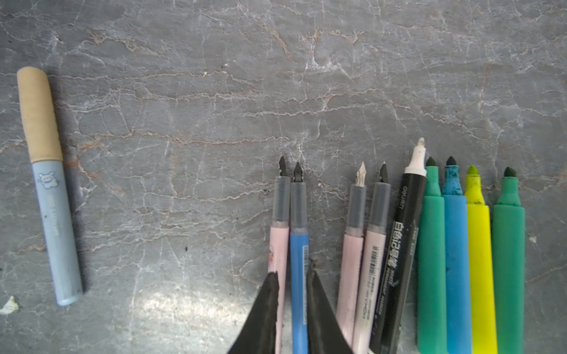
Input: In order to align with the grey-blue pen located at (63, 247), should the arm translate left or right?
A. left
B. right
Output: A
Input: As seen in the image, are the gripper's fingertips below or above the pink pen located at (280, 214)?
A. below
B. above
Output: A
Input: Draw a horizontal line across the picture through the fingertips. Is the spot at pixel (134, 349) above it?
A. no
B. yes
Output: A
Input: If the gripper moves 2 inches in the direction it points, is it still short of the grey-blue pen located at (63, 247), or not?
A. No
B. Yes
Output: A
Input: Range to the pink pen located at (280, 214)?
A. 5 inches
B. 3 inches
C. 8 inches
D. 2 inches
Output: A
